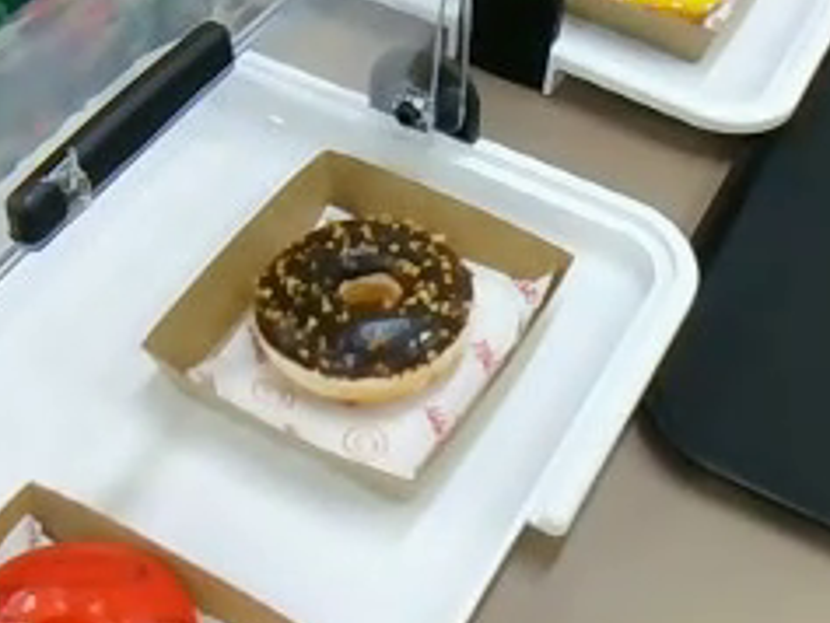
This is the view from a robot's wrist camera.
**Question:** Going sideways from the left border of the picture to the red-glazed donut at (110, 607), would the path cross the crumb-topped donut at (365, 302)'s horizontal position?
**Answer:** no

**Question:** Which side of the frame, right or left, would you cut away to lose the red-glazed donut at (110, 607) while keeping the crumb-topped donut at (365, 302)?
**Answer:** left

